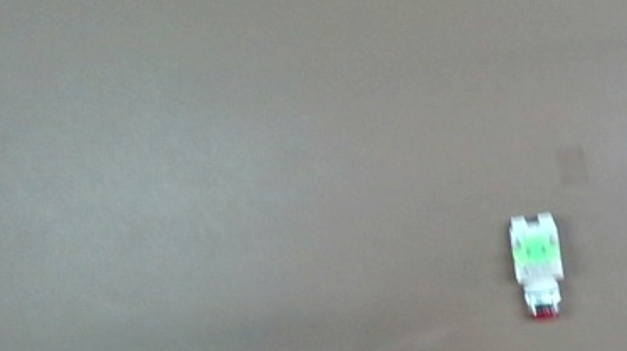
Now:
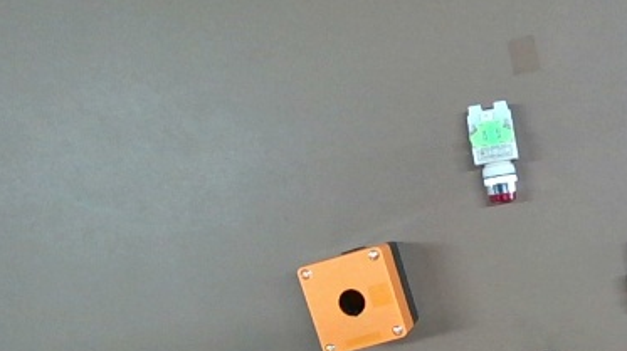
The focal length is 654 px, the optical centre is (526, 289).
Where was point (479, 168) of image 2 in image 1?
[521, 283]
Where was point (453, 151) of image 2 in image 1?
[493, 262]
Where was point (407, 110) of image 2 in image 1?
[447, 218]
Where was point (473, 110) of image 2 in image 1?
[517, 223]
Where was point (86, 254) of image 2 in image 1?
out of view
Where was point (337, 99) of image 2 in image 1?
[373, 205]
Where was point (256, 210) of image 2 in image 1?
[281, 316]
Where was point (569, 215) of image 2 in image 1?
[612, 333]
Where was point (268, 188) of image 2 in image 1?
[295, 294]
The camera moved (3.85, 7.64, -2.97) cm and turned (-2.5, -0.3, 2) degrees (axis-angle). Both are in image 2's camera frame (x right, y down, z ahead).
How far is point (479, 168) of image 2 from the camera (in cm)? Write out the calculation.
Match in image 1: (521, 283)
Lens distortion: small
Without the rotation = (521, 283) rotated by (2.5, 0.3, -2) degrees = (524, 255)
Disparity in y = 255 - 168 = 87 px
Pixels from centre = 255 - 289 = -34 px
Depth = (focal length * move down - pixels from centre * move ahead) / disparity = (654 * 7.64 - (-34) * (-2.97)) / 87 = (4996.56 - 100.98) / 87 = 4895.58 / 87 = 56.3 cm
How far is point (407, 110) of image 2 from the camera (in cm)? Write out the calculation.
Match in image 1: (447, 218)
Lens distortion: small
Without the rotation = (447, 218) rotated by (2.5, 0.3, -2) degrees = (447, 192)
Disparity in y = 192 - 110 = 82 px
Pixels from centre = 192 - 289 = -97 px
Depth = (focal length * move down - pixels from centre * move ahead) / disparity = (654 * 7.64 - (-97) * (-2.97)) / 82 = (4996.56 - 288.09) / 82 = 4708.47 / 82 = 57.4 cm
